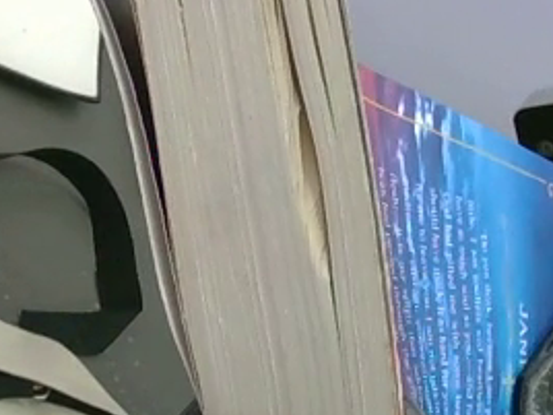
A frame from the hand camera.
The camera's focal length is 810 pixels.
Prompt: Checking: how far is the spot at (x=157, y=207) from the spot at (x=213, y=411)? (in m)
Response: Approximately 0.031 meters

Prompt: Okay, the spot at (x=213, y=411) versus the spot at (x=21, y=244): which one's closer to the camera?
Response: The spot at (x=213, y=411)

Prompt: Check whether the distance from the camera to the spot at (x=157, y=207) is below 0.25 meters.
Response: Yes

Prompt: Tell me the distance from the camera to the spot at (x=192, y=190). (in m)
Response: Approximately 0.116 meters

Prompt: Let me know the depth of the spot at (x=205, y=162). (in m)
Response: Approximately 0.115 meters

